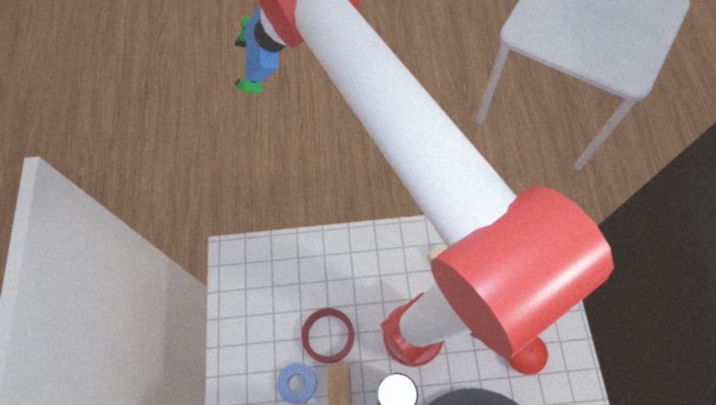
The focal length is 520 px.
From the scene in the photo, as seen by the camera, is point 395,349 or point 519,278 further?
point 395,349

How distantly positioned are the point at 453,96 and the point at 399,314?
128.2 cm

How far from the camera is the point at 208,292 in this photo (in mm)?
1017

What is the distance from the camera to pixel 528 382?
934 mm

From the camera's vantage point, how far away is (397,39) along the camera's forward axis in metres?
2.08

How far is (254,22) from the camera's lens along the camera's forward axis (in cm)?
73.0

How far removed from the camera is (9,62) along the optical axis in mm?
2102

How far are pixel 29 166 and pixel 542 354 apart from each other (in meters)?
0.85

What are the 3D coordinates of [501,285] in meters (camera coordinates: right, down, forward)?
(0.090, 0.052, 0.325)

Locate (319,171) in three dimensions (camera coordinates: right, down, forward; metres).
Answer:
(-0.138, -0.110, 1.867)

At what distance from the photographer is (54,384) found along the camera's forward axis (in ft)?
2.35

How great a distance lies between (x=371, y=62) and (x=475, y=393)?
0.66 metres

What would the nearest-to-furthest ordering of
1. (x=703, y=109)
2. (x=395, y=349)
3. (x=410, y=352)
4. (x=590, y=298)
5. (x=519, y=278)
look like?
(x=519, y=278), (x=410, y=352), (x=395, y=349), (x=590, y=298), (x=703, y=109)

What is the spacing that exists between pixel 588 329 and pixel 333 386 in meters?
0.48

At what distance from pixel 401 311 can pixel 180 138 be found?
53.59 inches

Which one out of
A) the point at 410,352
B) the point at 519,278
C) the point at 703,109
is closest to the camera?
the point at 519,278

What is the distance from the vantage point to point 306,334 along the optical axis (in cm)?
95.6

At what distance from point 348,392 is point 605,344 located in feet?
2.44

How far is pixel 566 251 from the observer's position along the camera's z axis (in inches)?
13.11

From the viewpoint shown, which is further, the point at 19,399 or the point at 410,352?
the point at 410,352

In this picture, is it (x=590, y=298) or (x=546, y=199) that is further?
(x=590, y=298)

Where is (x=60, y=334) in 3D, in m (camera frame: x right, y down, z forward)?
(-0.423, 0.188, 0.742)

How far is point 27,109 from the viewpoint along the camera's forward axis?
79.23 inches
